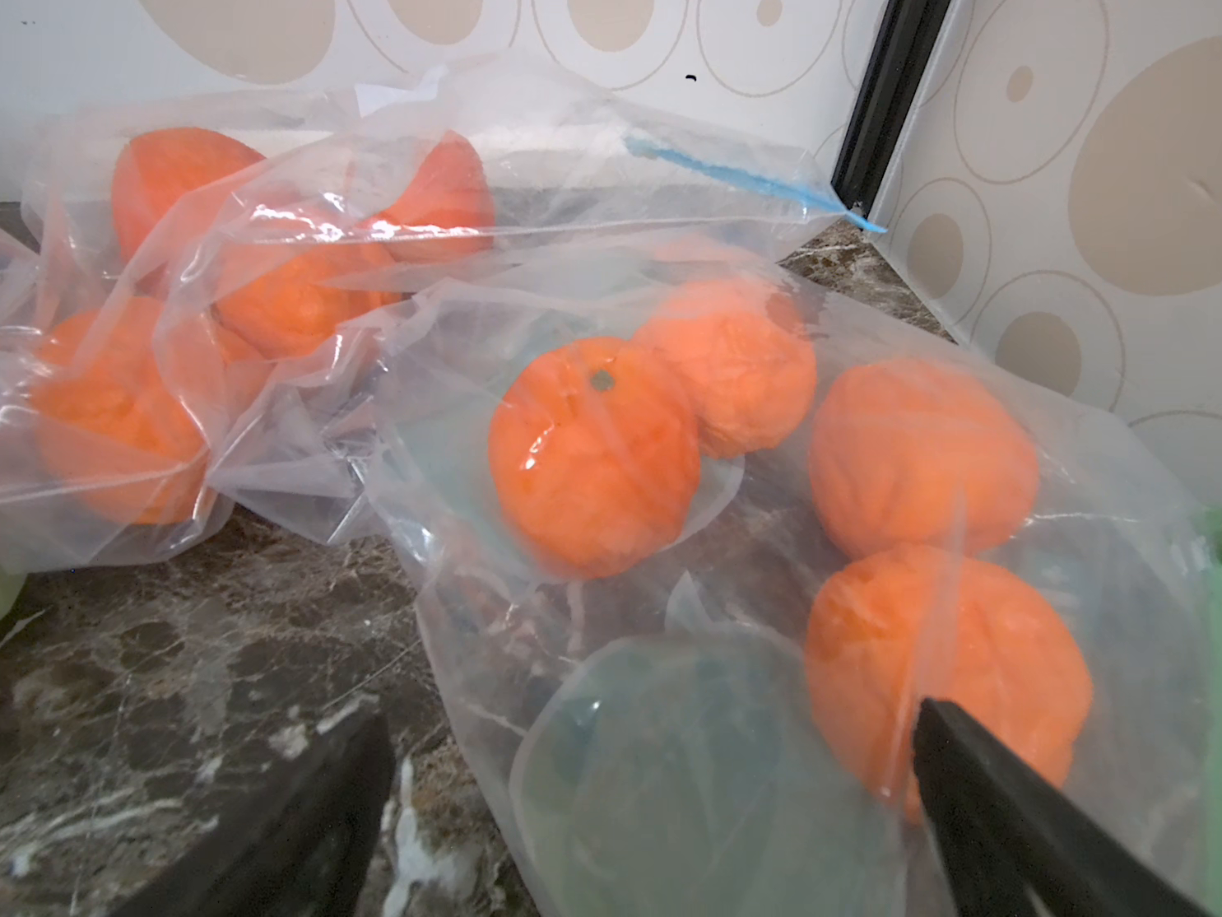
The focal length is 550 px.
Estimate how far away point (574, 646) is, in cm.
18.5
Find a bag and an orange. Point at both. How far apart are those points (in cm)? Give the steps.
Bag: pixel (651, 503), depth ~ 16.3 cm
Orange: pixel (597, 425), depth ~ 15.7 cm
Offset across the image ~ 2.7 cm
Depth offset = 16.3 - 15.7 = 0.6 cm
Straight-line distance = sqrt(offset across the image**2 + depth offset**2) = sqrt(2.7**2 + 0.6**2) = 2.8 cm
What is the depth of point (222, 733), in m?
0.159
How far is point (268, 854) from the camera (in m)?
0.067
